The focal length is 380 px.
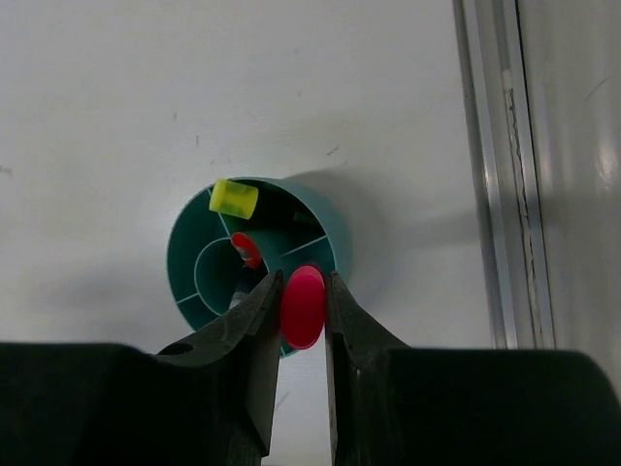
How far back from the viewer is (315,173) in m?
0.374

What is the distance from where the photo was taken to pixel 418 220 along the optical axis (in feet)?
1.160

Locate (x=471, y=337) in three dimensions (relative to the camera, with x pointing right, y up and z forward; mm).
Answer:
(142, -100, 353)

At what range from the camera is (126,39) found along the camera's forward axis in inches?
16.24

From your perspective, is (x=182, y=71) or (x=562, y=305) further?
(x=182, y=71)

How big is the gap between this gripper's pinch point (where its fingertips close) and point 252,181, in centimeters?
16.7

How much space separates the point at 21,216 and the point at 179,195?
0.237 meters

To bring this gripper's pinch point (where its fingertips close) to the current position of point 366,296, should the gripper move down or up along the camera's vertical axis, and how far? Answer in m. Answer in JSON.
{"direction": "down", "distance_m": 0.046}

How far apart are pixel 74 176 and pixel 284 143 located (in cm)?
27.0

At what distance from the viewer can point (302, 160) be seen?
1.234 feet

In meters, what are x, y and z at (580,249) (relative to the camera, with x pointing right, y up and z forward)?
(0.236, -0.017, 0.340)

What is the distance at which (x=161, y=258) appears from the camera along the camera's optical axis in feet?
1.418

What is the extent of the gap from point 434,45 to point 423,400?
362mm

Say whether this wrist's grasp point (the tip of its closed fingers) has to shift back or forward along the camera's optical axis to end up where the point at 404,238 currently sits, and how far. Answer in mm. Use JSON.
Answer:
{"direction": "forward", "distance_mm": 210}

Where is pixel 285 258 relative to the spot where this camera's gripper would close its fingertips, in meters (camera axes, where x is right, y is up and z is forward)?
(-0.019, -0.002, 0.139)

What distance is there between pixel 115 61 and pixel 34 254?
267 mm

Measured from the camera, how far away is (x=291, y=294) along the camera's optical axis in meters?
0.116

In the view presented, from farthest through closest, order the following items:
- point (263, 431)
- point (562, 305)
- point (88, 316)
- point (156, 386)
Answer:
1. point (88, 316)
2. point (562, 305)
3. point (263, 431)
4. point (156, 386)

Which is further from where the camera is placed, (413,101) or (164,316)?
(164,316)

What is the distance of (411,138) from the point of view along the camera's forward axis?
34.7 centimetres

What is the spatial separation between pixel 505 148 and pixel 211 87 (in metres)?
0.299

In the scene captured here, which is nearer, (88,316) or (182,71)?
(182,71)

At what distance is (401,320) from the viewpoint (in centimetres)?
36.9

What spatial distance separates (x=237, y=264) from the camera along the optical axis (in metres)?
0.314

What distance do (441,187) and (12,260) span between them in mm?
540

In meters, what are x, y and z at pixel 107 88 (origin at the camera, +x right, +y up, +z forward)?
(-0.239, 0.160, 0.426)

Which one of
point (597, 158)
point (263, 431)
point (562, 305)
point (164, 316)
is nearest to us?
point (263, 431)
